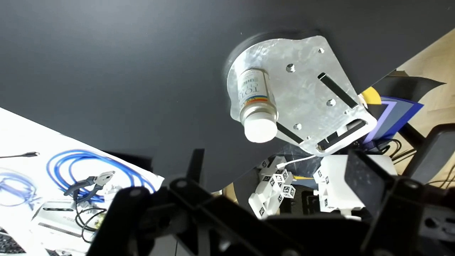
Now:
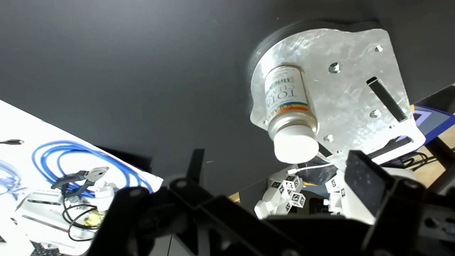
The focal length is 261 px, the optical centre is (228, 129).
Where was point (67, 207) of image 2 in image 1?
[78, 211]
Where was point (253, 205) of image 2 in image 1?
[247, 197]
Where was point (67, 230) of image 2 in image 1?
[80, 235]
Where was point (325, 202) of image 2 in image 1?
[314, 193]
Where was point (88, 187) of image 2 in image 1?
[97, 192]
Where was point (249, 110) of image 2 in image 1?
[228, 108]
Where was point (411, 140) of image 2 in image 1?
[365, 122]
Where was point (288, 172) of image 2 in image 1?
[277, 167]
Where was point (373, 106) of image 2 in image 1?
[327, 97]
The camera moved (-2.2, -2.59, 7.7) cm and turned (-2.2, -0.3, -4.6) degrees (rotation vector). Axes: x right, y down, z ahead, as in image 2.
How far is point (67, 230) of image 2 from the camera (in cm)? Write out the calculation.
In image 1: (80, 235)
Lens distortion: small
Corrected for the turn = (80, 235) rotated by (2.2, 0.3, 4.6) degrees = (76, 211)
Shift in y = 211 - 230 = -19 px
Pixels from centre = 211 - 129 = 82 px
Depth = (focal length * move down - pixels from centre * move ahead) / shift = (261 * (-2.59) - 82 * 7.7) / (-19) = (-675.99 - 631.4) / (-19) = -1307.39 / (-19) = 68.8 cm
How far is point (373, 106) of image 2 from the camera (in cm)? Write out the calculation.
In image 1: (327, 97)
Lens distortion: small
Corrected for the turn = (327, 97) rotated by (2.2, 0.3, 4.6) degrees = (332, 95)
Shift in x = 332 - 373 = -41 px
Pixels from centre = 332 - 228 = 104 px
Depth = (focal length * move right - pixels from centre * move ahead) / shift = (261 * (-2.2) - 104 * 7.7) / (-41) = (-574.2 - 800.8) / (-41) = -1375 / (-41) = 33.5 cm
